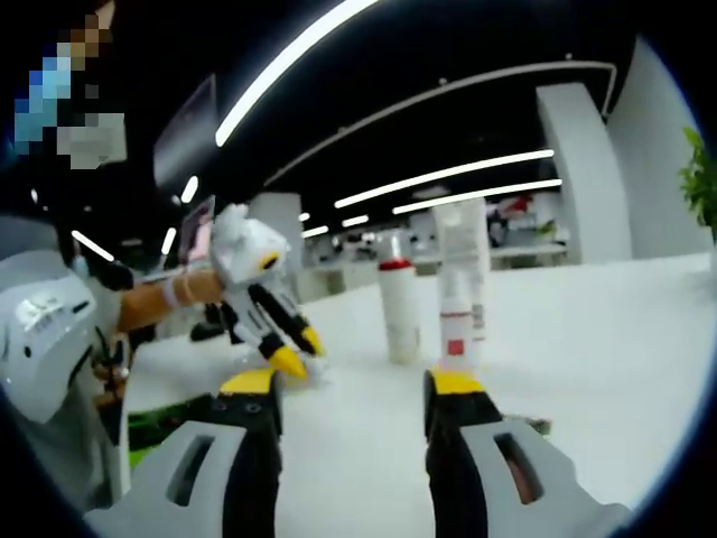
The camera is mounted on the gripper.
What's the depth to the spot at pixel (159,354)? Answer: Maybe 35.7 cm.
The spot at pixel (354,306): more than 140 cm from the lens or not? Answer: nope
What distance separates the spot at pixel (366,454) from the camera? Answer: Around 13.6 cm.
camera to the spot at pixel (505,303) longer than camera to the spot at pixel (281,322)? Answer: yep
